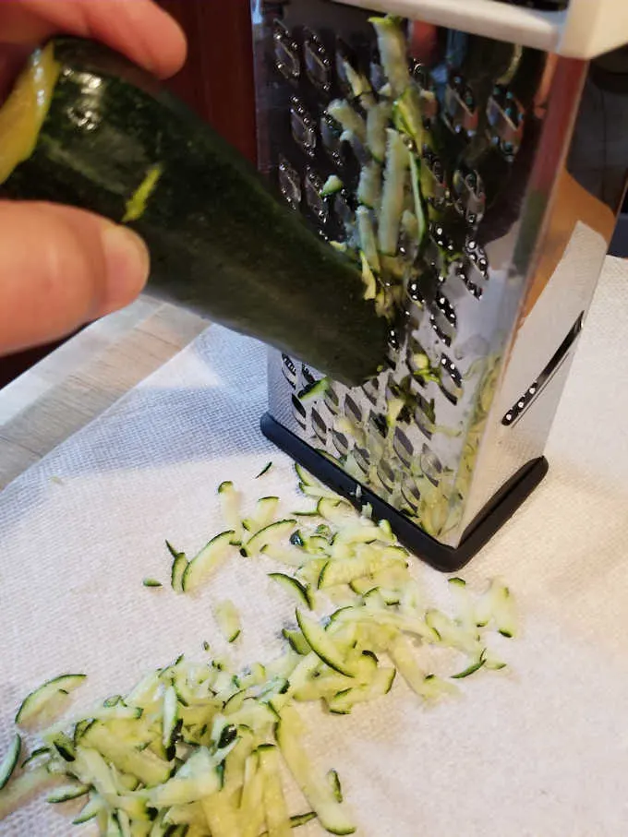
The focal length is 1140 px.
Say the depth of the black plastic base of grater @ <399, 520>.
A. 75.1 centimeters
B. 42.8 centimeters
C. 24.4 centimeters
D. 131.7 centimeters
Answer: B
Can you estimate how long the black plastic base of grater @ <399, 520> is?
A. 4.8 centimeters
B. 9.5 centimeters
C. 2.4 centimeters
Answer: B
